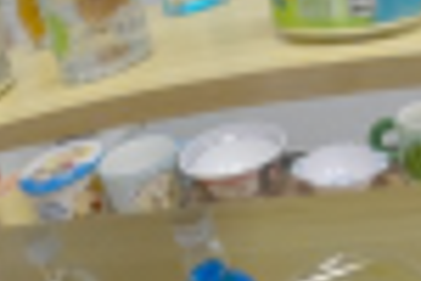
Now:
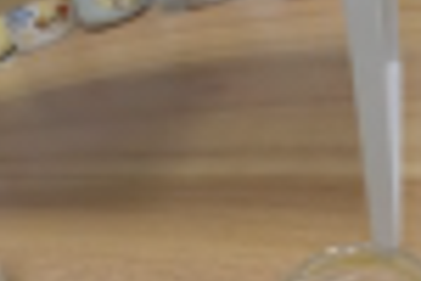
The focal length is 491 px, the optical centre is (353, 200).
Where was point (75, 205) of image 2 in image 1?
out of view
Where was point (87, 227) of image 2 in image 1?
out of view
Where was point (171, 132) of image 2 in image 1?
out of view
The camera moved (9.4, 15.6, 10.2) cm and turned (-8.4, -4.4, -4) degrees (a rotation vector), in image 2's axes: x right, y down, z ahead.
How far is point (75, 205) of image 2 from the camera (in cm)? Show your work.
Match in image 1: out of view, so can't triangulate
Depth ≈ 29.4 cm
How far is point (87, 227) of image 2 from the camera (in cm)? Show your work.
Match in image 1: out of view, so can't triangulate
Depth ≈ 27.5 cm
